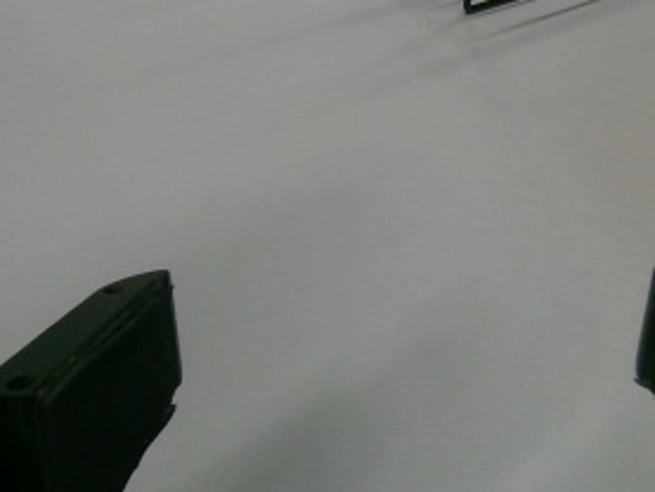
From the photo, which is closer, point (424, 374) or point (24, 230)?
point (424, 374)

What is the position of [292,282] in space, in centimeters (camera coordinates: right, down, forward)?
(-1.2, 1.2, 17.4)

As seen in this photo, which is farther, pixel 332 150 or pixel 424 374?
pixel 332 150

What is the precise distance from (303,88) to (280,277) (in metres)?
0.112

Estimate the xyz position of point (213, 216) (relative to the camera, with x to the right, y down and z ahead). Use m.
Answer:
(-0.042, -0.011, 0.193)

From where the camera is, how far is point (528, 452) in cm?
13.9

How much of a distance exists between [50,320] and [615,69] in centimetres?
29.2

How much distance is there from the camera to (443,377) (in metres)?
0.154

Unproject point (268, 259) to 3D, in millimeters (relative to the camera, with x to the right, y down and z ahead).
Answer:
(-20, 5, 181)

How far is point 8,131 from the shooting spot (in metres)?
0.220

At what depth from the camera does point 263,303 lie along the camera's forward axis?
0.553 ft

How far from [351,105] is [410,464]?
0.163 meters

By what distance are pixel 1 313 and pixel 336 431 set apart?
110 mm

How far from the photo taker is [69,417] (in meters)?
0.064

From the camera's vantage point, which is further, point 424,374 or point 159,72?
point 159,72

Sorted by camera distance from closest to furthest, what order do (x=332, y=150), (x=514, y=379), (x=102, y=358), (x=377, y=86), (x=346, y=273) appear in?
(x=102, y=358)
(x=514, y=379)
(x=346, y=273)
(x=332, y=150)
(x=377, y=86)

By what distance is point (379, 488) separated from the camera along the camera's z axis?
13.3 centimetres

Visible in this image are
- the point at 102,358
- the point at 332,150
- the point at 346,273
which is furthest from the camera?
the point at 332,150

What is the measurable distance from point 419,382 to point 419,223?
2.57 inches

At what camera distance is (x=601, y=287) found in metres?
0.178

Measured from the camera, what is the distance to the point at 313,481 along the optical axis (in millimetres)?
133

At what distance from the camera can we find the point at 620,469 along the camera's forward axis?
0.137m

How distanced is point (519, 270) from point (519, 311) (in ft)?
0.059
